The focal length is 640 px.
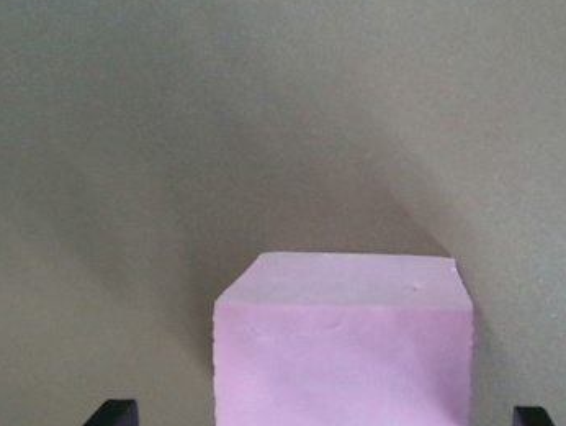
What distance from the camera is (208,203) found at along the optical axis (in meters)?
0.217

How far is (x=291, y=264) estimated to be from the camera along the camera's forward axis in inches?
7.74

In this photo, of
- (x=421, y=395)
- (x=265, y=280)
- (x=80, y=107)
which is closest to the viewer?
(x=421, y=395)

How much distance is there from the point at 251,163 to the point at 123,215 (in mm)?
48

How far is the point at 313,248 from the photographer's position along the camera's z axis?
8.37 inches

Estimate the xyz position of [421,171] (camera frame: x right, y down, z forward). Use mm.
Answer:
(45, -13, 202)

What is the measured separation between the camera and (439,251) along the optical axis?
20.5 cm

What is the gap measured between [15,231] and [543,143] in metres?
0.181

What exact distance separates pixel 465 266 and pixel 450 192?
0.082ft

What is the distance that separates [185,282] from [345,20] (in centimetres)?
10.2

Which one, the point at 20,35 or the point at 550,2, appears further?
the point at 20,35

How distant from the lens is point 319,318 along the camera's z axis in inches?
6.03

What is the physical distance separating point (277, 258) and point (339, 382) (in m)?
0.062

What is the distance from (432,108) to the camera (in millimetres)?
198

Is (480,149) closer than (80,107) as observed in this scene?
Yes

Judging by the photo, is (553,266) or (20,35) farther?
(20,35)

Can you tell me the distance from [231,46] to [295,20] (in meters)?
0.022

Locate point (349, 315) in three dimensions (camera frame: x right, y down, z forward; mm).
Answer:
(16, 24, 152)

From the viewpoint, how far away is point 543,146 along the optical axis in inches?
7.61

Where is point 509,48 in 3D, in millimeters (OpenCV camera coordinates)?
(71, -52, 191)

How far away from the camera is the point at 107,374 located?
0.234m

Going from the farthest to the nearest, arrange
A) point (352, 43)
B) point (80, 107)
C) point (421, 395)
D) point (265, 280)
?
point (80, 107), point (352, 43), point (265, 280), point (421, 395)

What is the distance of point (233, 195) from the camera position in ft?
0.706
